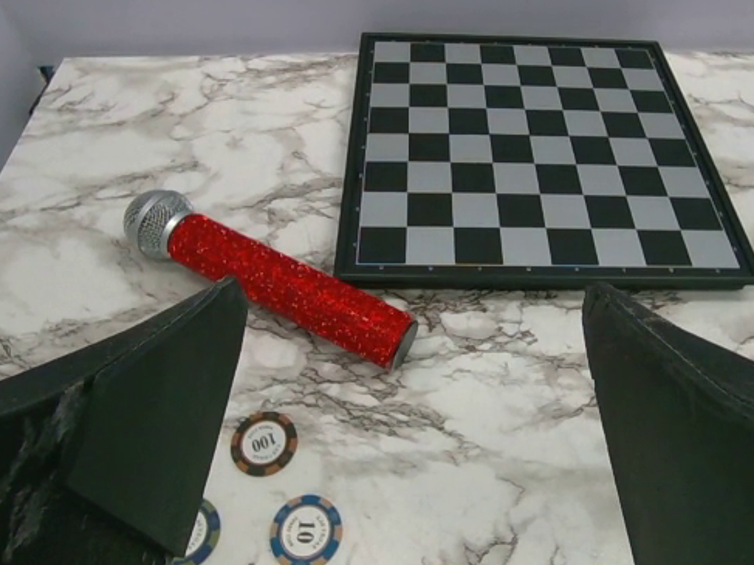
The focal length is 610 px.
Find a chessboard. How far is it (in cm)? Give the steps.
Pixel: (517, 161)
Edges: (347, 160), (714, 165)
Span in the image = √((714 - 347)² + (165 - 160)²) = 367 px
True span ≈ 31.4 cm
Depth = focal length × true span / span in the image = 610 × 31.4 / 367 = 52.2 cm
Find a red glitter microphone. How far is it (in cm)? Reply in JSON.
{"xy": [163, 226], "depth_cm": 42.7}
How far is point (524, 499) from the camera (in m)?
0.356
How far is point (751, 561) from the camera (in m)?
0.073
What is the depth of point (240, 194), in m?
0.506
